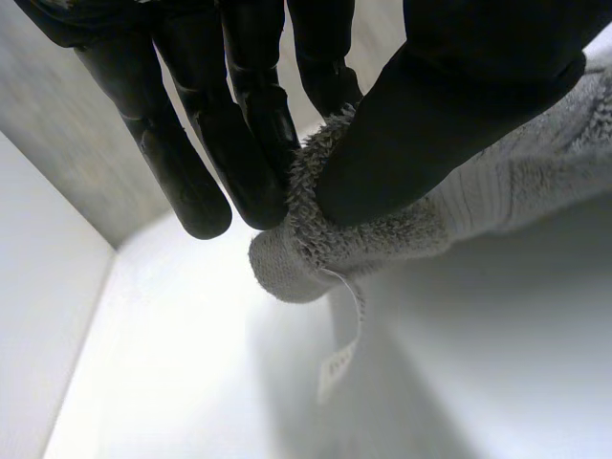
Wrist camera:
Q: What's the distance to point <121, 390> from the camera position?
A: approximately 0.381 m
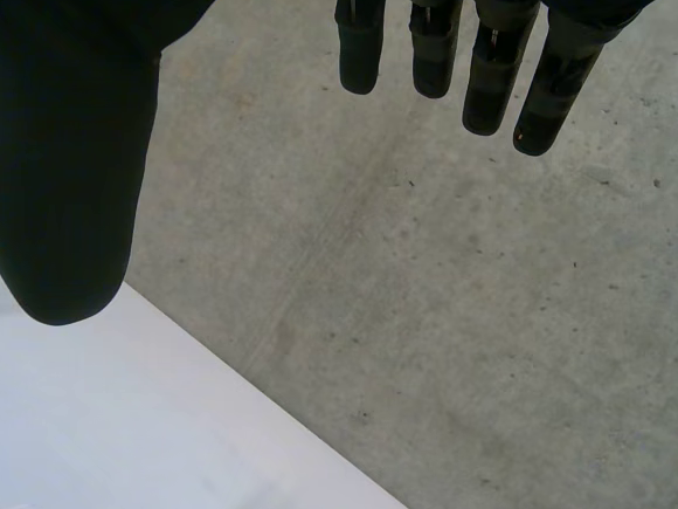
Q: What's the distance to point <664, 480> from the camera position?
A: approximately 0.608 m
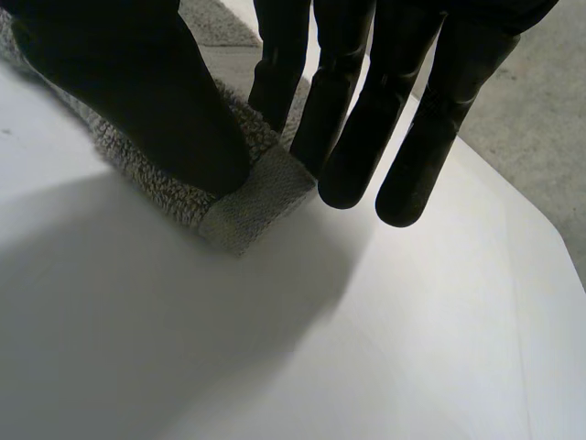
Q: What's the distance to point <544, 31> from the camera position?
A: approximately 0.502 m
